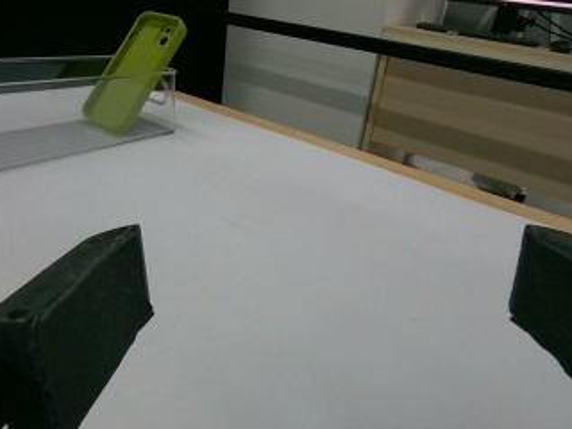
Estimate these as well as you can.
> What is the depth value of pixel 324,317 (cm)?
Around 23.0cm.
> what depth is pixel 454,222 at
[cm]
35.4cm or so.
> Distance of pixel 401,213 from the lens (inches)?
It's about 14.1in away.
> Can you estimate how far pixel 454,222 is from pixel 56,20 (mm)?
Approximately 1126mm.
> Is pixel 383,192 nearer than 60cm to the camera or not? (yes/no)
yes
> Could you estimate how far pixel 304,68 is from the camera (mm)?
Roughly 1595mm.
